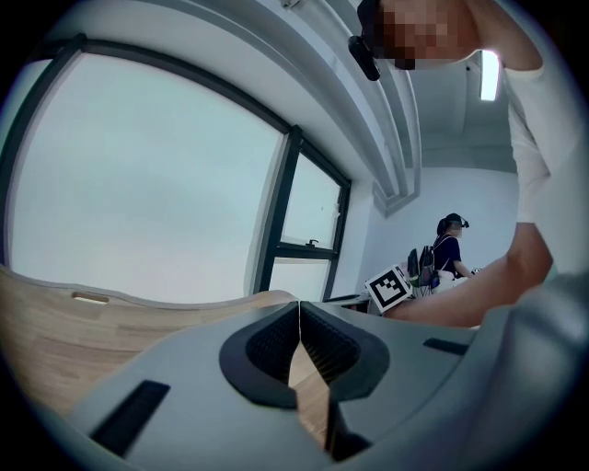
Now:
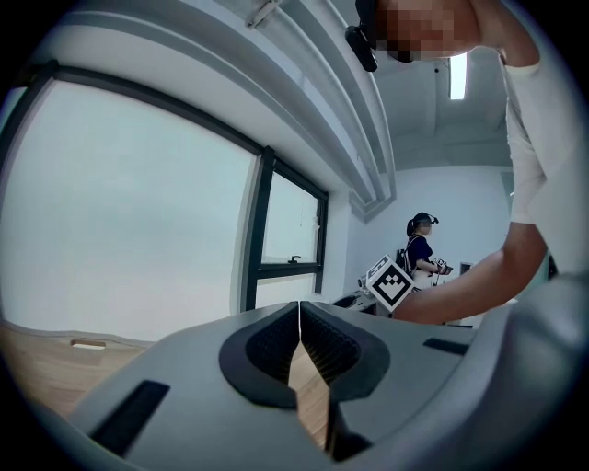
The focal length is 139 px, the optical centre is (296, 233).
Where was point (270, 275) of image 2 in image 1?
[287, 254]
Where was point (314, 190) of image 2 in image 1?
[338, 176]
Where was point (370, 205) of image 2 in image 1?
[392, 199]
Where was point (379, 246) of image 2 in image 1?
[399, 243]
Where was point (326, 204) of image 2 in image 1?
[348, 192]
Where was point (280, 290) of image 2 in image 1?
[295, 271]
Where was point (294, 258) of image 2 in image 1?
[311, 242]
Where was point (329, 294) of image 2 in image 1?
[341, 285]
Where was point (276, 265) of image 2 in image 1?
[294, 245]
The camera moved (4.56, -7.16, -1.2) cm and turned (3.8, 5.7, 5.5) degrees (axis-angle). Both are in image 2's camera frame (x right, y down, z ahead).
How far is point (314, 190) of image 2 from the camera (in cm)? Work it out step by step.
Same point in image 1: (338, 176)
Lens distortion: small
Without the rotation = (338, 176) rotated by (-3.8, -5.7, -5.5) degrees = (318, 185)
Shift in y = 185 - 190 = -5 px, too small to triangulate
Depth by eye: about 140.9 cm
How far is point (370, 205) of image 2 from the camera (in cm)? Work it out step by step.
Same point in image 1: (392, 199)
Lens distortion: too large to triangulate
Depth by eye: about 219.6 cm
